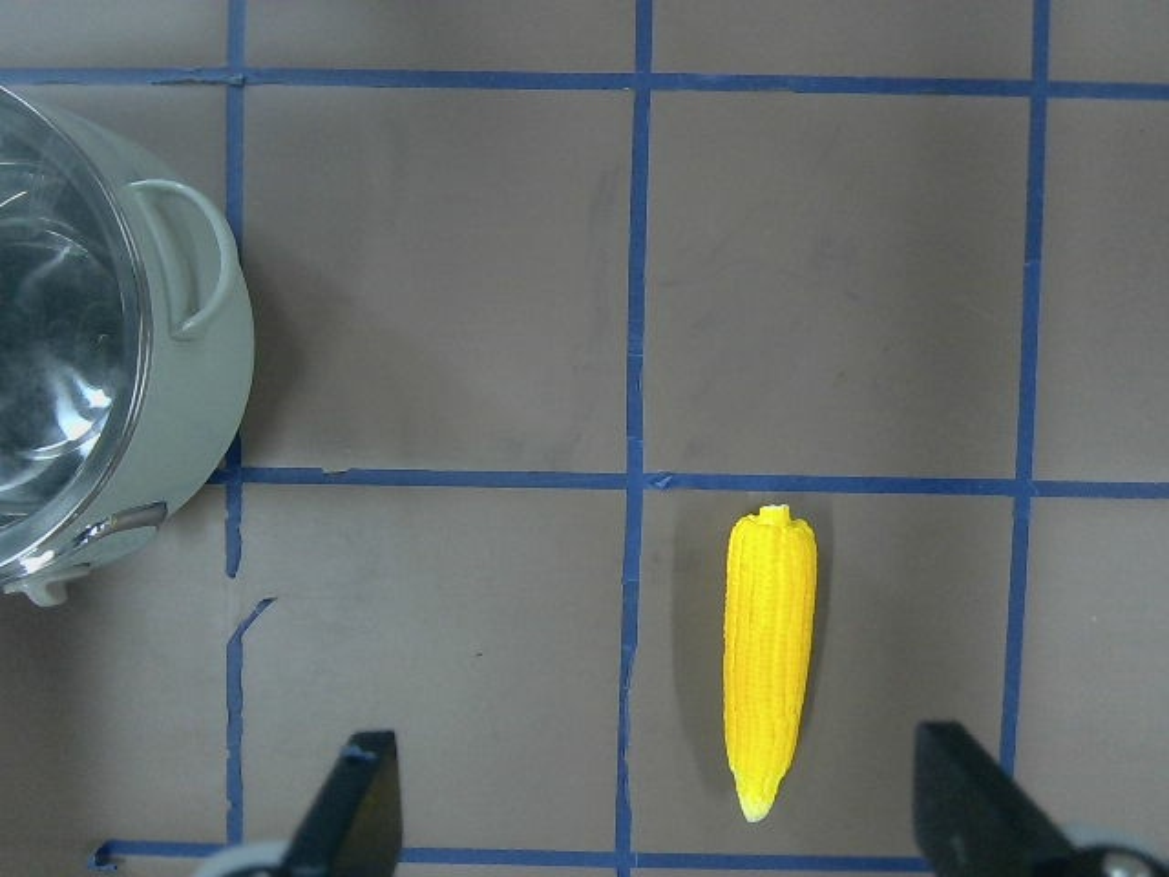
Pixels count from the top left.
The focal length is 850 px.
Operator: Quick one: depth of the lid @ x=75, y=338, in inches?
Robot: I'd say 18.2 inches.
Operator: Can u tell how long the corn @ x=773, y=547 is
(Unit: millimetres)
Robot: Looks like 188 millimetres.
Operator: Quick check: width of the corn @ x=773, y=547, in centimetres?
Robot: My estimate is 4.7 centimetres.
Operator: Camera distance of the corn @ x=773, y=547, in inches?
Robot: Roughly 18.6 inches from the viewpoint.
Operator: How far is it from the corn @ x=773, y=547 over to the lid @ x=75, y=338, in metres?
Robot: I get 0.400 metres.
